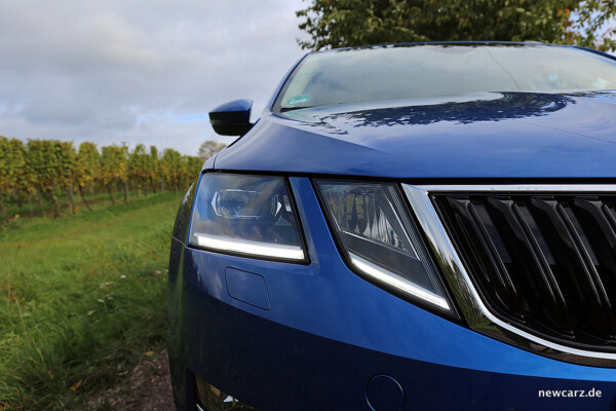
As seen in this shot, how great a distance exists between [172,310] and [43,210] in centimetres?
4242

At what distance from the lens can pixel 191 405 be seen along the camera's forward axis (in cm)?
117

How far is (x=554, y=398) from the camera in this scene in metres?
0.78

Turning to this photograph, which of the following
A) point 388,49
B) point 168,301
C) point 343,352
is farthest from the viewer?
point 388,49

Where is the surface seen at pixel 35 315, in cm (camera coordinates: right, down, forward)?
(-224, 91, 362)

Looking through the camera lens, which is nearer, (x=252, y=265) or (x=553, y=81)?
(x=252, y=265)

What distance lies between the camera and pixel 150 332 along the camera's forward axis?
9.73 feet

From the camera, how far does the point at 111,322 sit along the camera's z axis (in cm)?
320

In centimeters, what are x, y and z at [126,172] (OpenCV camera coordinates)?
(-1801, -332, 4381)

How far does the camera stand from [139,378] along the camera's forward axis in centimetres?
242

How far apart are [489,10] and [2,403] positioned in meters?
11.6

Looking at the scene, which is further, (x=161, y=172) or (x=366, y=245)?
(x=161, y=172)

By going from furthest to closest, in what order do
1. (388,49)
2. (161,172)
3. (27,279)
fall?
(161,172)
(27,279)
(388,49)

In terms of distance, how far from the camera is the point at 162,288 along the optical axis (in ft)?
12.4

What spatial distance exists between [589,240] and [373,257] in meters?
0.42

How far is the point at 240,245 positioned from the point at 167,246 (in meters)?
5.41

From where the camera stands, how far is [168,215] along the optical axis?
44.3 feet

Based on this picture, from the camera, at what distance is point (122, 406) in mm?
2146

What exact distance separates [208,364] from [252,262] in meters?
0.28

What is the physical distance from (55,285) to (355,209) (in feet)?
15.7

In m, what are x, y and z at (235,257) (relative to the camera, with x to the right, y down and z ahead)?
(-0.18, 0.13, 1.08)

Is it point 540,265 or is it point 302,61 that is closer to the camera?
point 540,265

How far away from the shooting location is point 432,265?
90cm
